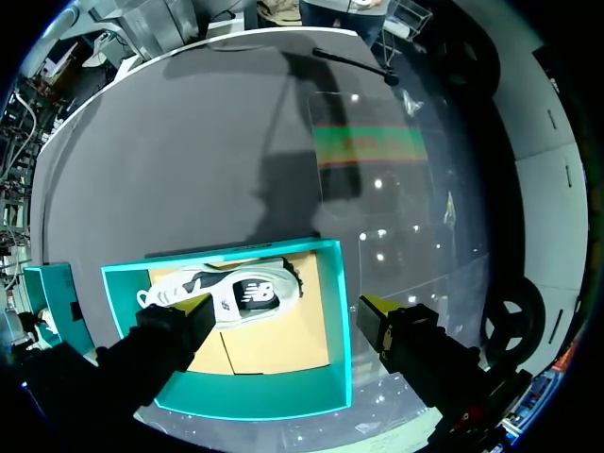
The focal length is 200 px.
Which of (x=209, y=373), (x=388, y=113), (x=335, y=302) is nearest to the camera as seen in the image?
(x=335, y=302)

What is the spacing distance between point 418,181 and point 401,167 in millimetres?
56

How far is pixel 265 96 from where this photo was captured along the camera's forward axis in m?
0.373

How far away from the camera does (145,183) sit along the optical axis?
0.346 m

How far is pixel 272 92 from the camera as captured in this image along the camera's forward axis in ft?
1.229

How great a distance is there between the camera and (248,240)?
0.362m

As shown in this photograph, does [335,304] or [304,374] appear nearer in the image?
[335,304]

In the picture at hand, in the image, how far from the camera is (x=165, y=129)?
13.90 inches

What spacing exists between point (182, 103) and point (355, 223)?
1.591 ft

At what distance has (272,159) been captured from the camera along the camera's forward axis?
1.214 feet

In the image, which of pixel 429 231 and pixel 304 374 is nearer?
pixel 304 374

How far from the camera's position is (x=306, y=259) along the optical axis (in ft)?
1.200

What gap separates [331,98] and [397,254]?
0.377 metres

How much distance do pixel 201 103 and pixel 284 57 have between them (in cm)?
24.5

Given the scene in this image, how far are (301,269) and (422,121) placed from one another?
1.620 ft

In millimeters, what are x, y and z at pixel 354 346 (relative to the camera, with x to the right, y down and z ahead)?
(130, 267, 369)

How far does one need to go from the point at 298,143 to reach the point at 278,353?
0.429 metres

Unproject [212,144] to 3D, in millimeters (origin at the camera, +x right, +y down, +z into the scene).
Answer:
(-169, -166, 361)

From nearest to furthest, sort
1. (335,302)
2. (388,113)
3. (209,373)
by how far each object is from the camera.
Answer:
1. (335,302)
2. (209,373)
3. (388,113)

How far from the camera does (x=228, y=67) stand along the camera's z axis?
36.9cm

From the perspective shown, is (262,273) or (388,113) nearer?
(262,273)

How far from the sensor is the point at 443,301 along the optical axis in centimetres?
39.6

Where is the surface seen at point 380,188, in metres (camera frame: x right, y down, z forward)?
(0.178, -0.078, 0.386)
